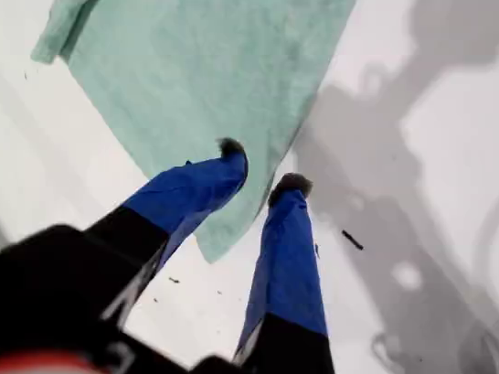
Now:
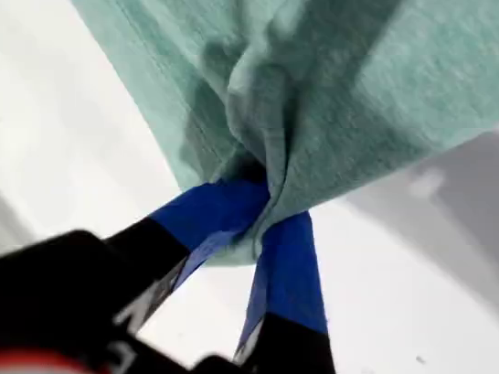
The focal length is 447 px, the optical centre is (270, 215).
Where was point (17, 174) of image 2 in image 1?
[37, 215]
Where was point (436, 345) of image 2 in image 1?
[246, 280]
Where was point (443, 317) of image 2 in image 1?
[245, 258]
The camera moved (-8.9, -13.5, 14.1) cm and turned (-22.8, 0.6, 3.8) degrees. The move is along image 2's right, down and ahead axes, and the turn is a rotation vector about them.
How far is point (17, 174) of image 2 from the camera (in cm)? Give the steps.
Match in image 1: (37, 215)
Lens distortion: small
Corrected for the turn = (37, 215) rotated by (22.8, -0.6, -3.8) degrees = (7, 45)
Parallax in y = 45 − 174 = -129 px
Pixels from centre = 45 − 215 = -170 px
Depth = (focal length × move down − pixels from centre × move ahead) / parallax = (447 × (-13.5) − (-170) × 14.1) / (-129) = (-6034.5 − (-2397)) / (-129) = -3637.5 / (-129) = 28.2 cm
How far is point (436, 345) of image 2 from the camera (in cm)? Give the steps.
Match in image 1: (246, 280)
Lens distortion: small
Corrected for the turn = (246, 280) rotated by (22.8, -0.6, -3.8) degrees = (239, 101)
Parallax in y = 101 − 345 = -244 px
Pixels from centre = 101 − 215 = -114 px
Depth = (focal length × move down − pixels from centre × move ahead) / parallax = (447 × (-13.5) − (-114) × 14.1) / (-244) = (-6034.5 − (-1607.4)) / (-244) = -4427.1 / (-244) = 18.1 cm
